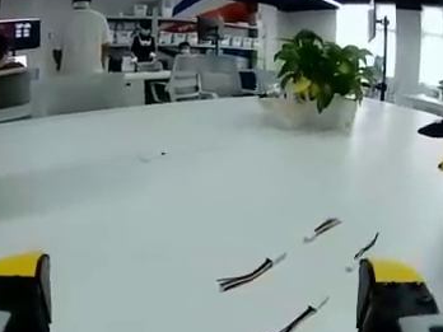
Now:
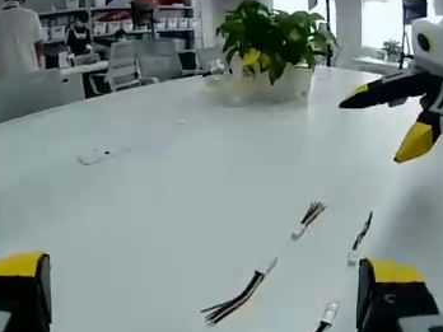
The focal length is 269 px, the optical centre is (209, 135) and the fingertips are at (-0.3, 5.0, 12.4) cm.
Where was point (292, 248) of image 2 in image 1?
[302, 249]
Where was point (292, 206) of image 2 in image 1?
[309, 218]
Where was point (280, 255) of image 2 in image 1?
[290, 252]
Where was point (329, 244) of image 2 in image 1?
[333, 252]
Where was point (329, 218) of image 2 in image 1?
[339, 231]
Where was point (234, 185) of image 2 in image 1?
[267, 193]
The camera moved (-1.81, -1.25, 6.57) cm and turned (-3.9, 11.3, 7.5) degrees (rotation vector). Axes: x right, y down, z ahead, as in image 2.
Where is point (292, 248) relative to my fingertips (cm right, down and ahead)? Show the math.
In image 1: (302, 249)
Lens distortion: too large to triangulate
Depth by eye ≈ 25.3 cm
Right of the camera ≈ 8.6 cm
Down from the camera ≈ 11.7 cm
Offset = (right, down, depth) - fingertips = (8.6, 11.7, 25.3) - (-0.3, 5.0, 12.4) = (8.9, 6.7, 12.9) cm
Between the fingers? no
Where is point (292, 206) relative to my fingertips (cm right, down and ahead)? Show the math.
In image 1: (309, 218)
Lens distortion: too large to triangulate
Depth by eye ≈ 32.4 cm
Right of the camera ≈ 10.6 cm
Down from the camera ≈ 9.1 cm
Offset = (right, down, depth) - fingertips = (10.6, 9.1, 32.4) - (-0.3, 5.0, 12.4) = (10.9, 4.1, 20.0) cm
Between the fingers? no
